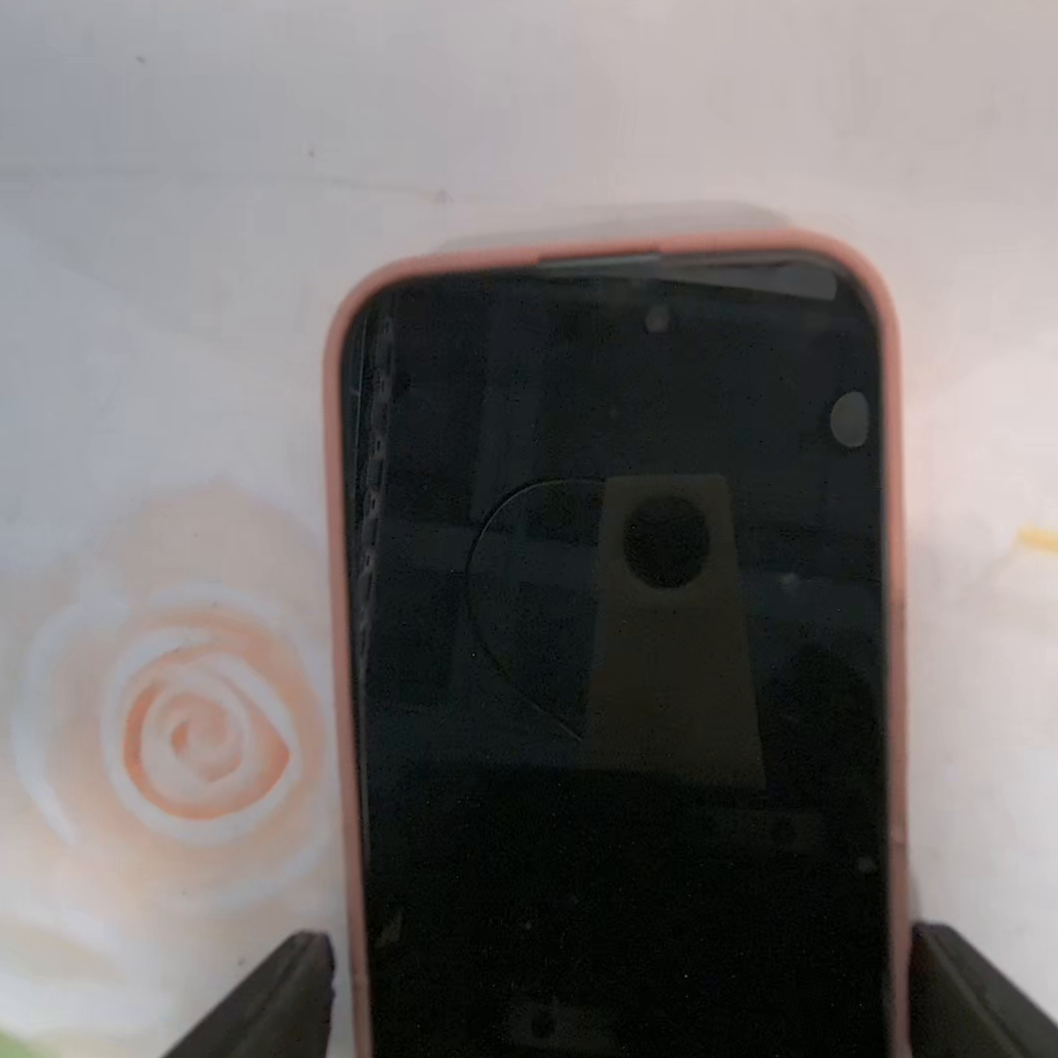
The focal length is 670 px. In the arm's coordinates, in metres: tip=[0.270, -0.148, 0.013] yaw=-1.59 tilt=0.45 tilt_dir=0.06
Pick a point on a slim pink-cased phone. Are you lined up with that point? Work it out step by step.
Slim pink-cased phone: pixel (769, 238)
Where the gripper would land: (617, 941)
Error right in the image: about 0.020 m
Error up in the image: about 0.091 m
Image right, in the arm's axes = (cos(yaw), sin(yaw)) = (cos(-1.59), sin(-1.59)) = (-0.019, -1.000)
Image up, in the arm's axes = (-sin(yaw), cos(yaw)) = (1.000, -0.019)
Move = error right * image right + error up * image up = 0.020 * (-0.019, -1.000) + 0.091 * (1.000, -0.019) = (0.091, -0.022) m
New position = tip + move = (0.270, -0.148) + (0.091, -0.022) = (0.361, -0.170) m
Distance to move = sqrt(0.091^2 + (-0.022)^2) = 0.094 m
Lined up (within 0.02 m)? 0.094 >= 0.02, so no
